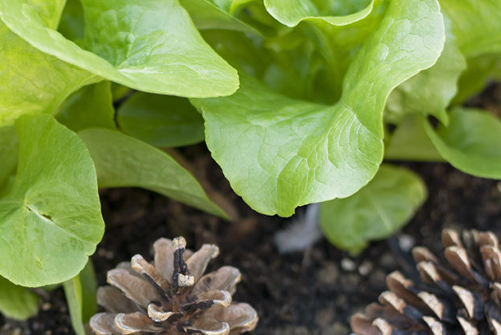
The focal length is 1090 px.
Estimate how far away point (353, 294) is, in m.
0.476
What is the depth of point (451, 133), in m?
0.468
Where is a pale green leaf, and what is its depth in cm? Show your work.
Position in the image: (38, 211)
Edge pixels: (9, 280), (72, 133)
Apparent size = sqrt((72 - 9)**2 + (280 - 133)**2) = 160 px
Physical size ~ 5.6 cm
Depth = focal length * physical size / apparent size = 1090 * 5.6 / 160 = 38.1 cm
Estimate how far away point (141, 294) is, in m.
0.401
